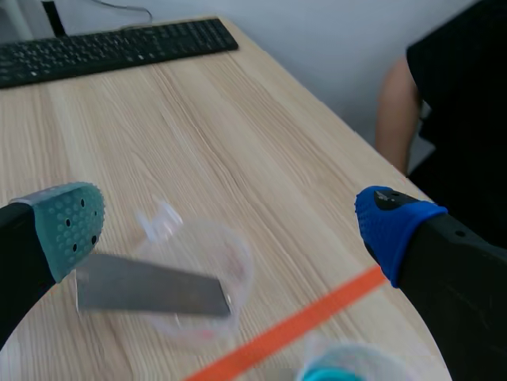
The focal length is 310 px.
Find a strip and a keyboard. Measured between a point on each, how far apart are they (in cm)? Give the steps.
Strip: at (280, 335), depth: about 28.9 cm
Keyboard: at (44, 59), depth: about 51.2 cm
Difference across the image: about 51.8 cm
Depth difference = 51.2 - 28.9 = 22.3 cm
Distance = sqrt(difference across the image^2 + depth difference^2) = sqrt(51.8^2 + 22.3^2) = 56.4 cm
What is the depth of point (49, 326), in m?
0.276
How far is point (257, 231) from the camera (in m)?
0.360
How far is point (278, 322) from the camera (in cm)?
29.7
